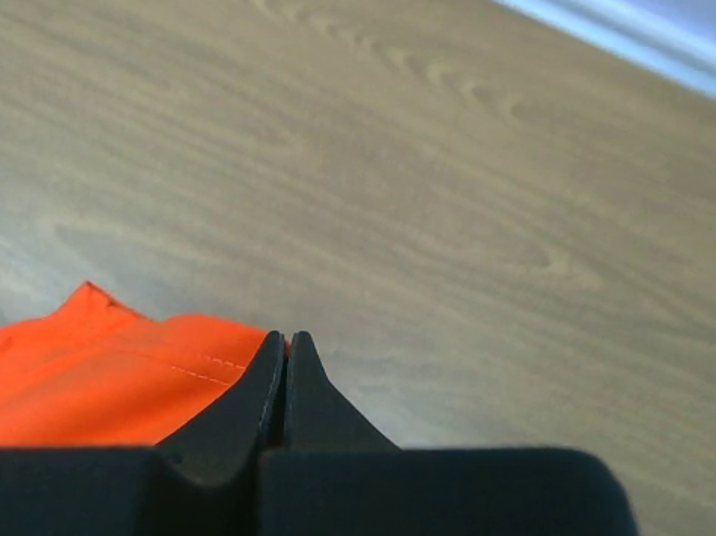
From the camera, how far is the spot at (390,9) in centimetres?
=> It's roughly 35.0cm from the lens.
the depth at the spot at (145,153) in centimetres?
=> 30.9cm, roughly.
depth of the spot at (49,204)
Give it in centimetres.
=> The camera is 29.5cm from the spot at (49,204).
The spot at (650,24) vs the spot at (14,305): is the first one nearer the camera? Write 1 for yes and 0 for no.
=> 0
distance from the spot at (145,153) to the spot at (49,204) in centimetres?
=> They're about 5.6cm apart.
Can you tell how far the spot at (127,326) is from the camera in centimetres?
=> 28.5cm.
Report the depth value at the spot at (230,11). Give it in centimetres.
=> Somewhere near 33.7cm.
